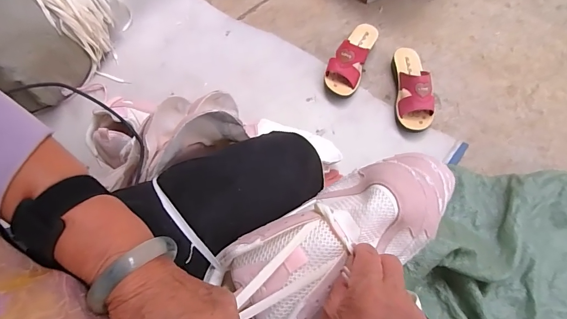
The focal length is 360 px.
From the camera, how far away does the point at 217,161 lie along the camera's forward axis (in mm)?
377

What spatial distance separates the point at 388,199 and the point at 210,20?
82.7 centimetres

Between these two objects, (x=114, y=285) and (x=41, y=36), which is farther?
(x=41, y=36)

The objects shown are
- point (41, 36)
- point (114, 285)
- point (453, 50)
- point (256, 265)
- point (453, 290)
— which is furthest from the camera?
point (453, 50)

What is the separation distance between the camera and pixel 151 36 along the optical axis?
94.9 cm

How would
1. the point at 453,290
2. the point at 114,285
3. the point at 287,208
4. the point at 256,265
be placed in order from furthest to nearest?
the point at 453,290 → the point at 287,208 → the point at 256,265 → the point at 114,285

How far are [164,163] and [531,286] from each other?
2.344 feet

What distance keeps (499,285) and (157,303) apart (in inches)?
28.20

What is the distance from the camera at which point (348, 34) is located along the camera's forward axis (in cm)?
93.4

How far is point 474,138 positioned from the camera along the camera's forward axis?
2.738ft

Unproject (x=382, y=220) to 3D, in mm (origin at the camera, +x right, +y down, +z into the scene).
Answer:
(89, 55, 325)

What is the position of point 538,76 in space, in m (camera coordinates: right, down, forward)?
(0.635, -0.209, 0.914)

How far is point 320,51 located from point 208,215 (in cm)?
70.3

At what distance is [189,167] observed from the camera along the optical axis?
381mm

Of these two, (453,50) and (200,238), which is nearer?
(200,238)

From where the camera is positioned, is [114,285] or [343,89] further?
[343,89]

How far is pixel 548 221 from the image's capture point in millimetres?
752

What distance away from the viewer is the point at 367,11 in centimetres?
98.0

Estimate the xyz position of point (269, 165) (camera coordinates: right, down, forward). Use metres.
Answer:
(-0.015, 0.006, 0.360)

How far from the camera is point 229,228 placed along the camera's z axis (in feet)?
1.129

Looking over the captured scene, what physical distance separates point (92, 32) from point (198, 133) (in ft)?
1.966

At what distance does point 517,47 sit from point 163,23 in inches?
37.26

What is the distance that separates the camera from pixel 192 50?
3.067 ft
